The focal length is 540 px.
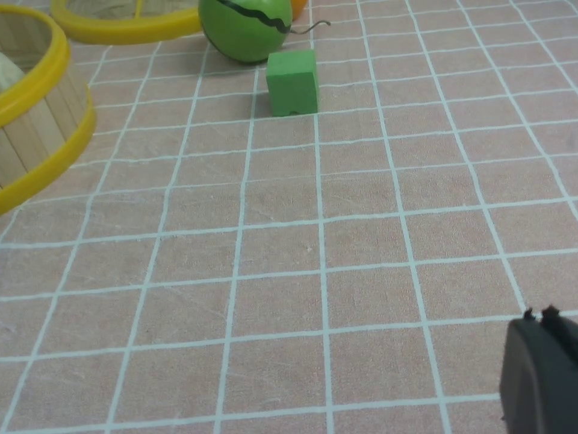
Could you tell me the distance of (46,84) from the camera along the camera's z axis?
1.196 ft

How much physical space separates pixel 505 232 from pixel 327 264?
9.9 cm

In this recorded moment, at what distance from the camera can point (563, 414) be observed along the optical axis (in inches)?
3.07

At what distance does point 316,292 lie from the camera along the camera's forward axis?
0.280m

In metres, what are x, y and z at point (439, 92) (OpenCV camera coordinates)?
(0.112, -0.093, 0.404)

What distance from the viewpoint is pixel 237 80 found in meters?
0.455

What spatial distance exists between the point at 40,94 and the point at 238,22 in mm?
157

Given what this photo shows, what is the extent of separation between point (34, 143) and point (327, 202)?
192 millimetres

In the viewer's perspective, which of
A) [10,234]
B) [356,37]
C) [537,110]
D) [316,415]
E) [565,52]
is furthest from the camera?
[356,37]

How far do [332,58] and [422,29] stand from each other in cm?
8.9

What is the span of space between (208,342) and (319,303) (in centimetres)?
5.8

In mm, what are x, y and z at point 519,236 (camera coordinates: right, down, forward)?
(125, 11, 290)

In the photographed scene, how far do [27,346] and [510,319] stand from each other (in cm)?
23.6

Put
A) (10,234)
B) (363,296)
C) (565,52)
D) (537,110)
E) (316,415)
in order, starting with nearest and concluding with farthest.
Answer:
(316,415) < (363,296) < (10,234) < (537,110) < (565,52)

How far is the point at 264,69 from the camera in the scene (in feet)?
1.521

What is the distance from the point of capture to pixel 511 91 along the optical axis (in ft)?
1.290

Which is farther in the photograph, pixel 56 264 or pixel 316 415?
pixel 56 264

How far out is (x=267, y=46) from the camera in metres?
0.452

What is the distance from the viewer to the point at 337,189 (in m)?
0.338

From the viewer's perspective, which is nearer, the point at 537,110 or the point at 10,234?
the point at 10,234

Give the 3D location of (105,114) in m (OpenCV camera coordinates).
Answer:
(-0.143, -0.080, 0.440)

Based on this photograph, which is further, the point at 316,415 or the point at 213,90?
the point at 213,90

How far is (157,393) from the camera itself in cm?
25.0
